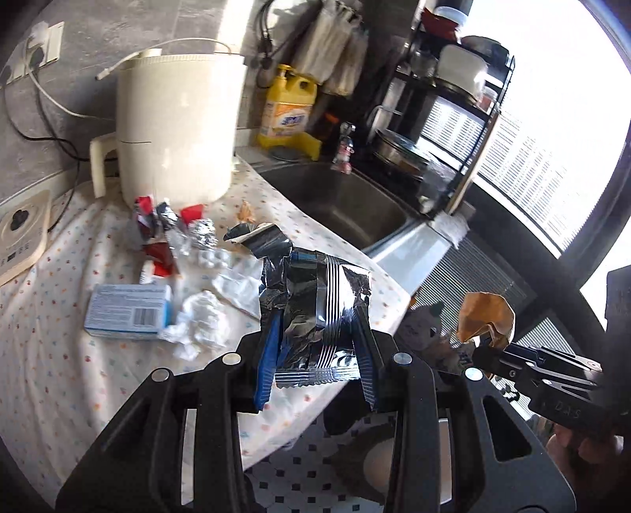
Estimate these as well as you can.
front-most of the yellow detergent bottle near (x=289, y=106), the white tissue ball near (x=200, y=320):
the white tissue ball
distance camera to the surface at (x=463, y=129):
63.5 centimetres
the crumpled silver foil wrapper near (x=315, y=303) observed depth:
11.4 centimetres
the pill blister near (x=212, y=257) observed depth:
28.8 centimetres
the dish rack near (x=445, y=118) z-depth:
66.4 centimetres
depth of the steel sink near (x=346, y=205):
69.7 centimetres
